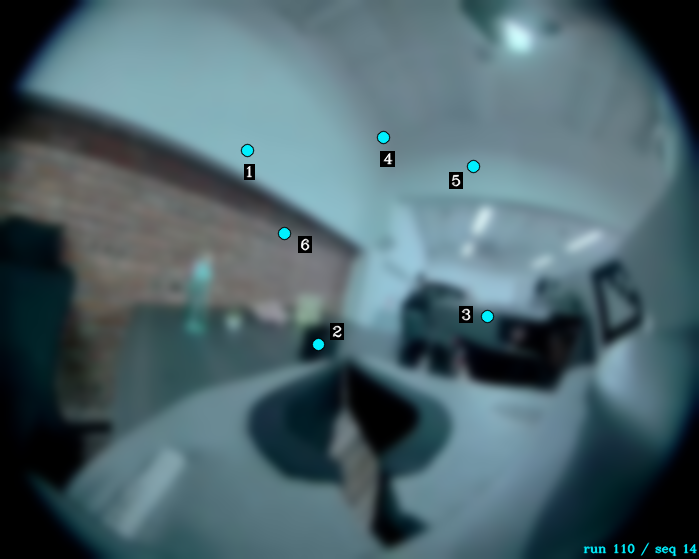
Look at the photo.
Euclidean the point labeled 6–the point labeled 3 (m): 1.129
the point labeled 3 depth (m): 0.100
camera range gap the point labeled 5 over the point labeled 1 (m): 0.737
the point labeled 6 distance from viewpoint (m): 1.044
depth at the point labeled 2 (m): 0.482
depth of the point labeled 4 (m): 1.734
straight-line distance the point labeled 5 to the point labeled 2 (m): 2.204
